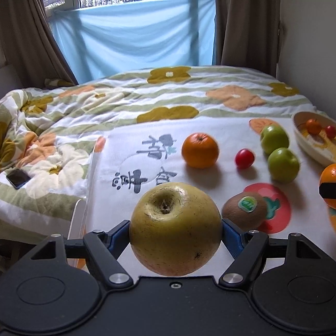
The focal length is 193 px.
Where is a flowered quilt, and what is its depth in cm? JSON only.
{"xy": [50, 116], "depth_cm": 82.0}
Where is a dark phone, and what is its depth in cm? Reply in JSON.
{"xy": [18, 178], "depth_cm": 56.6}
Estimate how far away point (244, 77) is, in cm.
103.8
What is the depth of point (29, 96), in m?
0.94
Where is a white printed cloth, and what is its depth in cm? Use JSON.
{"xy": [127, 144], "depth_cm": 35.0}
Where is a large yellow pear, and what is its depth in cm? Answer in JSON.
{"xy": [175, 227], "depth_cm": 10.9}
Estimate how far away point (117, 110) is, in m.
0.84
